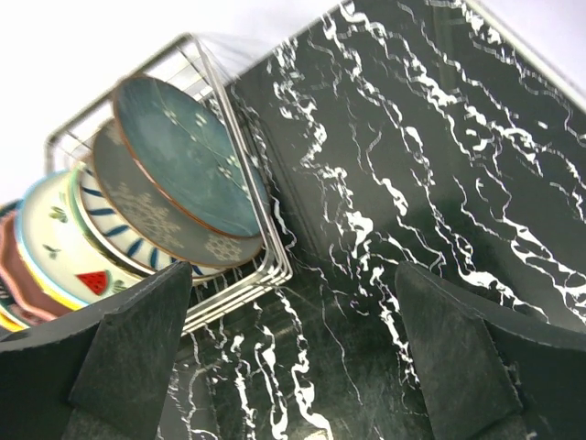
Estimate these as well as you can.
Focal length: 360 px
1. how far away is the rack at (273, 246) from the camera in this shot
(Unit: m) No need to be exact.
Close to 0.37 m.
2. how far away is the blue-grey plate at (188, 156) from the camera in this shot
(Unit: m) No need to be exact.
Close to 0.39 m.
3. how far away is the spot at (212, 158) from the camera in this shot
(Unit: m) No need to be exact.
Close to 0.43 m.
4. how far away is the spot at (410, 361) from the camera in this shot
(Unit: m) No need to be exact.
Close to 0.36 m.
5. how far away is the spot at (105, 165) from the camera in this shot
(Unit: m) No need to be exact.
Close to 0.34 m.
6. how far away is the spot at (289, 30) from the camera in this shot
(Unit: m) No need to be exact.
Close to 0.58 m.
